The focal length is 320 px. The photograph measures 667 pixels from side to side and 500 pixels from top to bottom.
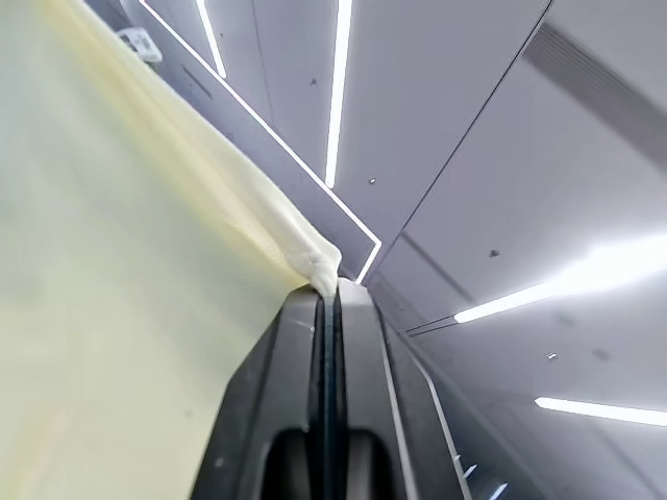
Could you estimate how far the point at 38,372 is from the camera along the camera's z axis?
14.3cm

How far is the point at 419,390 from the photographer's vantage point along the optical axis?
6.2 cm

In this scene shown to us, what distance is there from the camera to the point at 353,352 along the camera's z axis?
0.066 m

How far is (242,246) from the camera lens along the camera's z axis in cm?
10.6

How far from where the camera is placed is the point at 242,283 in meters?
0.110

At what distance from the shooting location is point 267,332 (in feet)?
0.231

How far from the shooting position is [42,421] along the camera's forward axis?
5.57 inches

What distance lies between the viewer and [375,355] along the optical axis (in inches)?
2.58

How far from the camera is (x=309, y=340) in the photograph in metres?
0.069

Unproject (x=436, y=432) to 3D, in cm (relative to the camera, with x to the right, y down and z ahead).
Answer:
(1.9, 2.9, 5.6)
